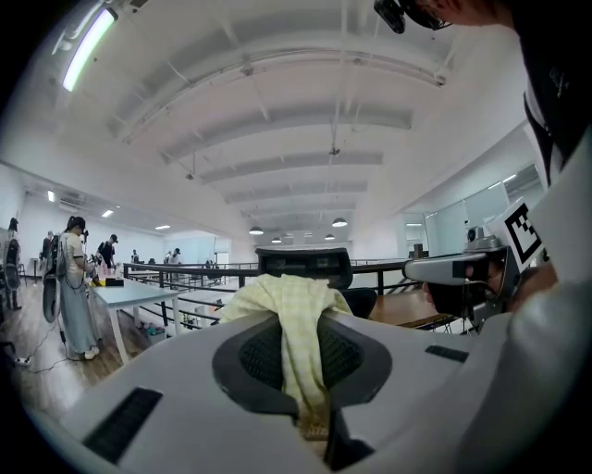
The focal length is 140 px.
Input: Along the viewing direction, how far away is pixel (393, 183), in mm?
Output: About 3117 millimeters.
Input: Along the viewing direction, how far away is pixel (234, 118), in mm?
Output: About 1965 millimeters.
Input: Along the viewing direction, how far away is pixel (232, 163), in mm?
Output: About 3211 millimeters.
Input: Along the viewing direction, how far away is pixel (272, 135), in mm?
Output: About 2498 millimeters.
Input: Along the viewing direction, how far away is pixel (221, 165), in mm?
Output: About 3196 millimeters.
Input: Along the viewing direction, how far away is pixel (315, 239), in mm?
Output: About 5901 millimeters.
